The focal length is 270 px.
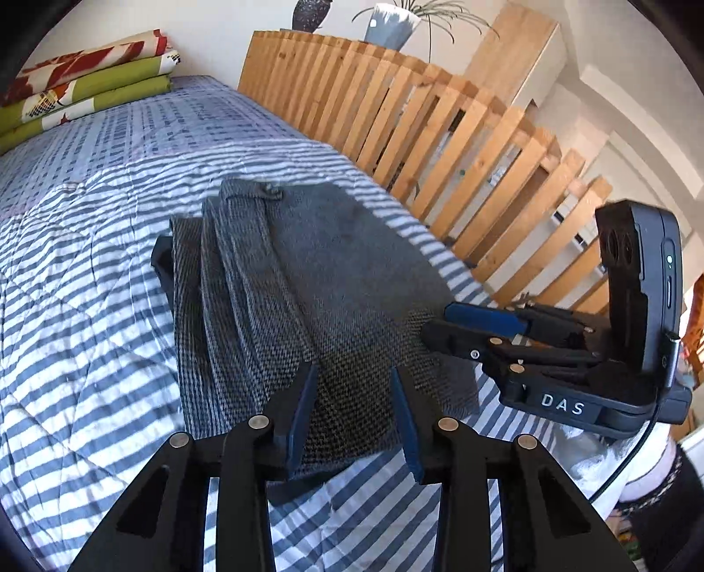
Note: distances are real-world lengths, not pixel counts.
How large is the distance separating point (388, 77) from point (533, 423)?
1.953 feet

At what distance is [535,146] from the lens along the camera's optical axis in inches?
10.20

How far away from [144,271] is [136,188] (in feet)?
0.618

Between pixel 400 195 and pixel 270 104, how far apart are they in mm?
565

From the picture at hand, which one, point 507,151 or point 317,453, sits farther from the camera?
point 507,151

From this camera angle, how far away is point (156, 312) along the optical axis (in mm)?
189

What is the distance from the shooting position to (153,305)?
19.2 centimetres

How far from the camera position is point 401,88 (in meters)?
0.367

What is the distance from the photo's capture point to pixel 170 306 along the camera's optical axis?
19.3 centimetres

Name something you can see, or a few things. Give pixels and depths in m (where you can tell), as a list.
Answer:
- slatted railing (396,123): 0.408 m
- bed (88,263)
- plant pot (390,26)
- pants (307,281)

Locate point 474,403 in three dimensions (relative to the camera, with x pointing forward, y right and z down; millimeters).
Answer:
(180, 90, 82)

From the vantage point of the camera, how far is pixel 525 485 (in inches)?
1.76

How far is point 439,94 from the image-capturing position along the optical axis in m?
0.326

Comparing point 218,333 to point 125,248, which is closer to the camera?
point 218,333

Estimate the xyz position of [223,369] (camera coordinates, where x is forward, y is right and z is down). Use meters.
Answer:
(0.125, -0.069, 0.038)

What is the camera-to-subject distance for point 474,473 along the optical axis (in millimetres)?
51

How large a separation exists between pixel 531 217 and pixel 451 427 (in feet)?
1.163

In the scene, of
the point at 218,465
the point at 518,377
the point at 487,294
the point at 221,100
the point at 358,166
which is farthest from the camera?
the point at 221,100
